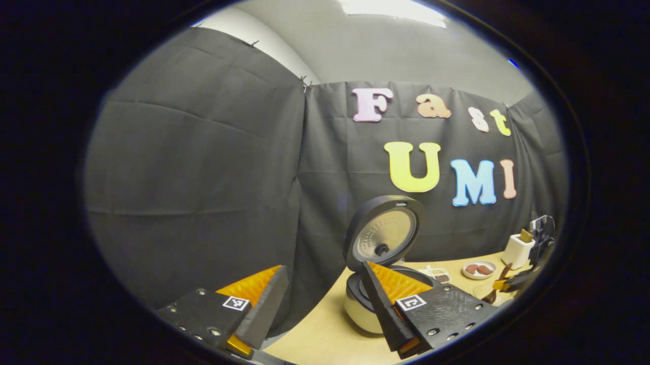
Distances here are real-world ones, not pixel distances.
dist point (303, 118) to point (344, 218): 33.5 in
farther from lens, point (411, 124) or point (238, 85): point (411, 124)
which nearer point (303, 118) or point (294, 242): point (294, 242)
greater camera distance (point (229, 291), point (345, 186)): point (345, 186)
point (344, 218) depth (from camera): 35.5 in
